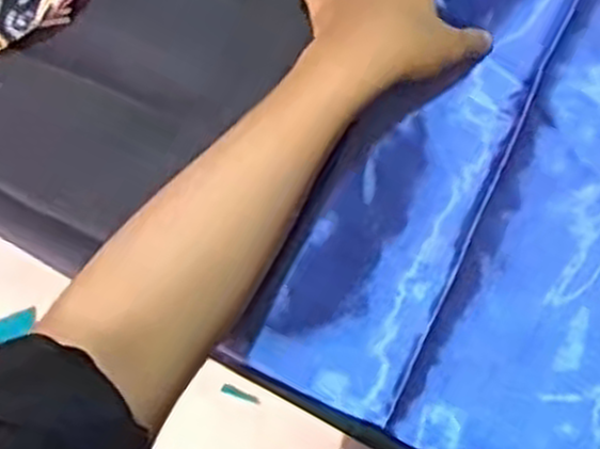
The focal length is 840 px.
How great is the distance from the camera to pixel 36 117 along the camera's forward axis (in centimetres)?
56.7

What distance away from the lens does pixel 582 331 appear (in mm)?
457

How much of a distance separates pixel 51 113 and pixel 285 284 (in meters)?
0.208

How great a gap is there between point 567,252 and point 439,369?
99 mm

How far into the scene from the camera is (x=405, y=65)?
1.516 ft

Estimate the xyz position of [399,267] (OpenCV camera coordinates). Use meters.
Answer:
(0.057, 0.024, 0.469)

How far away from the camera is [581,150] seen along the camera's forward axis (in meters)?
0.485

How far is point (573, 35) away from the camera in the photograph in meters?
0.513

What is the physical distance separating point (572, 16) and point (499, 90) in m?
0.073

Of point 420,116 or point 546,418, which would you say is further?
point 420,116

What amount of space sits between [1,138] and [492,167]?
1.038ft

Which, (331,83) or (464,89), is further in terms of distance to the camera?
(464,89)

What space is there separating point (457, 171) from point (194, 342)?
177mm

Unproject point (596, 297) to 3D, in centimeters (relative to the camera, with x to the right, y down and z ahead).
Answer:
(16.7, 4.1, 46.1)

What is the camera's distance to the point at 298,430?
128.5 centimetres

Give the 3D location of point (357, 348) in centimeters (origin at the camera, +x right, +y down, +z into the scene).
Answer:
(3.2, 6.7, 46.3)

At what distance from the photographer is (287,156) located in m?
0.437

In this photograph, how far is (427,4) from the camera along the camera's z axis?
0.482 meters

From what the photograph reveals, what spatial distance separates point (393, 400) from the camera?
0.454m

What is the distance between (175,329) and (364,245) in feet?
0.390

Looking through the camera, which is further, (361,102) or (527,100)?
(527,100)
